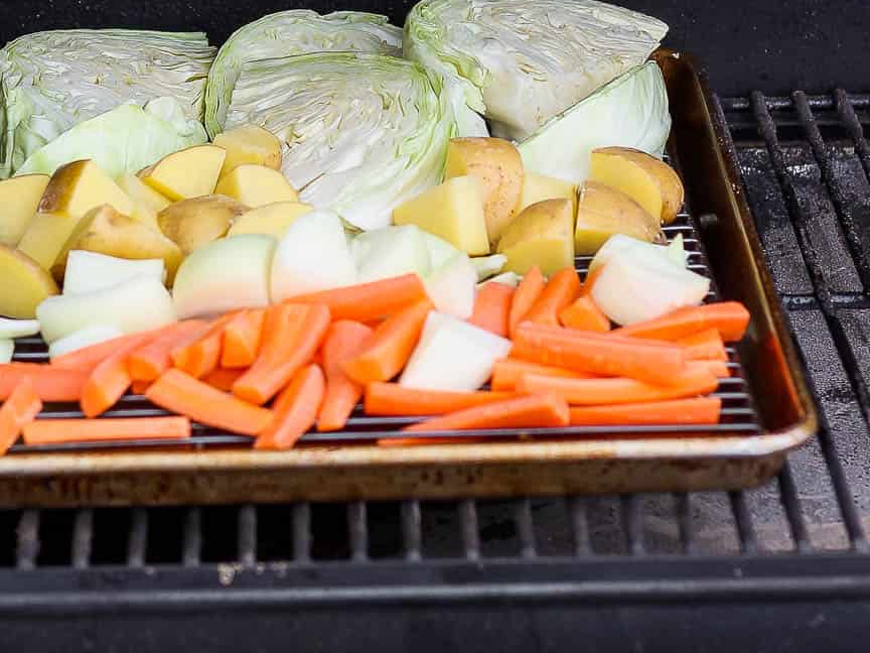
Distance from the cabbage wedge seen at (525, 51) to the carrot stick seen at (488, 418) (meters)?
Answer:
0.30
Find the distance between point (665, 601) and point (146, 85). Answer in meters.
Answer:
0.46
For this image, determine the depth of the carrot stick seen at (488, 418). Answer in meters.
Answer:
1.18
